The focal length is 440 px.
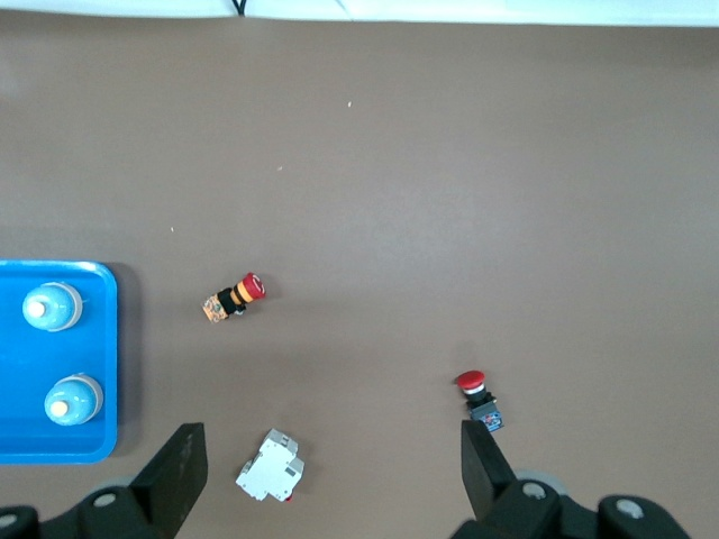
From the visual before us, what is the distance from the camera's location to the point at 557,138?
59.4 centimetres

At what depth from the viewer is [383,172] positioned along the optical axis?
23.24 inches

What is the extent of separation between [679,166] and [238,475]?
2.455 ft

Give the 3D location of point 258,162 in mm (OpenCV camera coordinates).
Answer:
(-139, -147, 586)

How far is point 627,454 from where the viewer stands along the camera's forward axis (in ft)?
1.998

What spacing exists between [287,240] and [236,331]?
0.142 metres

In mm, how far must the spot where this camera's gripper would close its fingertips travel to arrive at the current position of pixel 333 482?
497

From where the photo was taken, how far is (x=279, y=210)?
1.931ft

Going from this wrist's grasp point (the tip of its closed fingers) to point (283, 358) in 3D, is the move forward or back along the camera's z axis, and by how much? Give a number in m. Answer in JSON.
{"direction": "forward", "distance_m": 0.431}

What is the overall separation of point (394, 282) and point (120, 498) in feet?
1.649

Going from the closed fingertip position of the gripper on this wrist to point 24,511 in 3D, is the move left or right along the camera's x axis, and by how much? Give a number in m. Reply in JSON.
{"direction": "left", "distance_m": 0.067}

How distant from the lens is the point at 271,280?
0.591 m

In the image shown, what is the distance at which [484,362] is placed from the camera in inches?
23.66

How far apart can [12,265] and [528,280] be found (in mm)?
687

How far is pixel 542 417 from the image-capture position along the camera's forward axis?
60.5cm

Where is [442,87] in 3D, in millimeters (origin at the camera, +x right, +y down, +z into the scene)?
(109, -251, 589)

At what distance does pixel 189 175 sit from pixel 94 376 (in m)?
0.303

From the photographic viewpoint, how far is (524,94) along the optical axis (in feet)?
1.941

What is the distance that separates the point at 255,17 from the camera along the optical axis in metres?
0.581

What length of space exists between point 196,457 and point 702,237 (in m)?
0.712

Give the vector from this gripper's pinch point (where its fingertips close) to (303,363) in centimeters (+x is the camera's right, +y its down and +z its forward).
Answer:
(-6.9, 6.6, 43.2)

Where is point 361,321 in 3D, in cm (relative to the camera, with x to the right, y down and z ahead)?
(-0.1, 6.9, 59.5)
